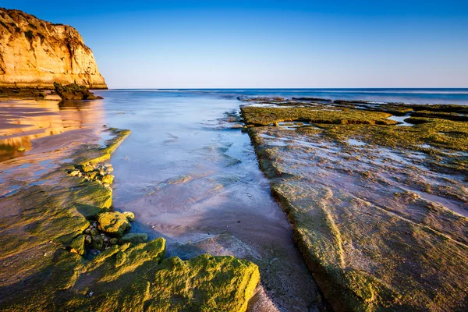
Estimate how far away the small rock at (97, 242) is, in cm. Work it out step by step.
Edge pixels: (99, 234), (99, 250)
Actual size ≈ 24.7 cm
Apparent size = 250 - 234 = 16 px
Focal length ≈ 220 px
Depth = focal length × actual size / apparent size = 220 × 24.7 / 16 = 339.6 cm
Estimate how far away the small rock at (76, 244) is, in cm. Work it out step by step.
Edge pixels: (81, 234), (81, 255)
Actual size ≈ 30.1 cm
Apparent size = 255 - 234 = 21 px
Depth = focal length × actual size / apparent size = 220 × 30.1 / 21 = 315.3 cm
